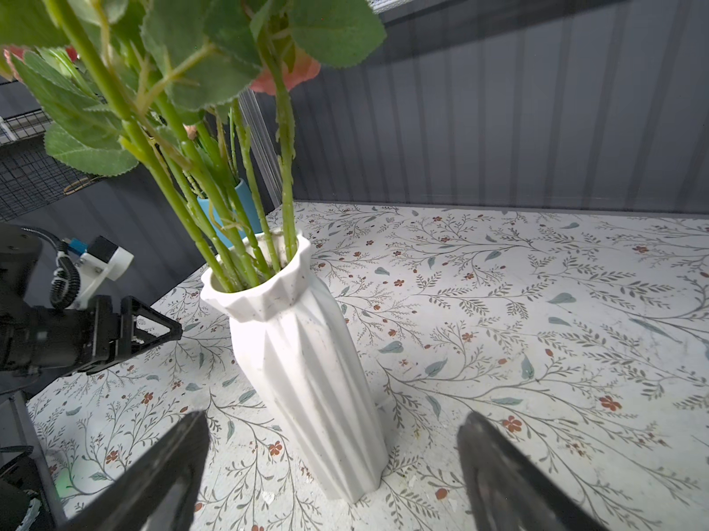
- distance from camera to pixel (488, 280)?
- The camera is 46.2 cm from pixel (488, 280).
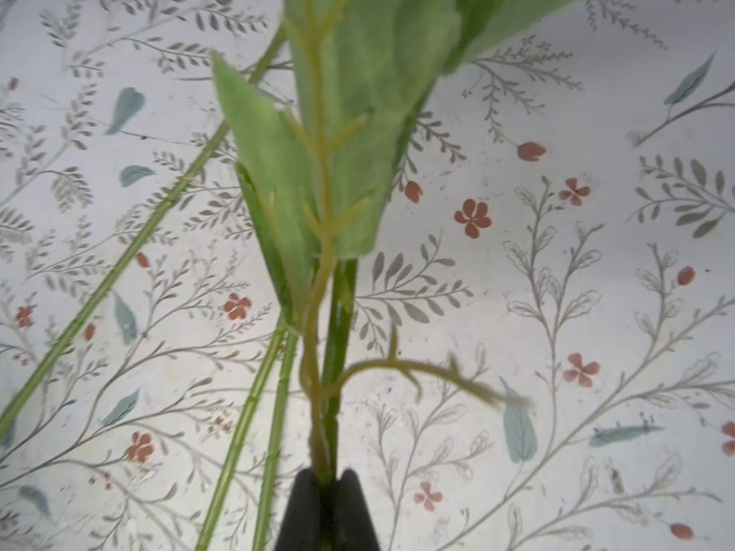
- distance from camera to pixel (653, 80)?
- The camera is 19.4 cm from pixel (653, 80).
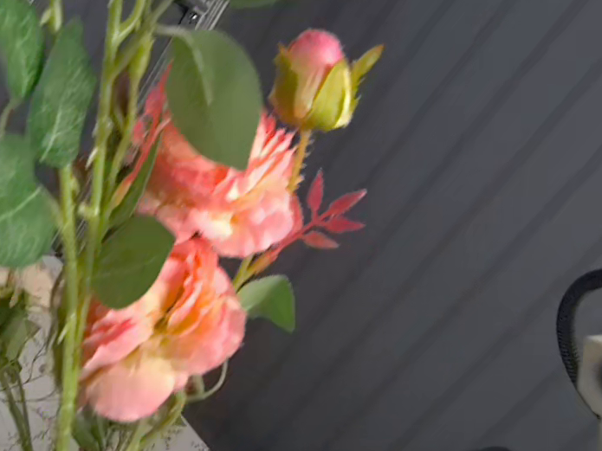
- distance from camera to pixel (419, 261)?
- The camera is 77.8 cm from pixel (419, 261).
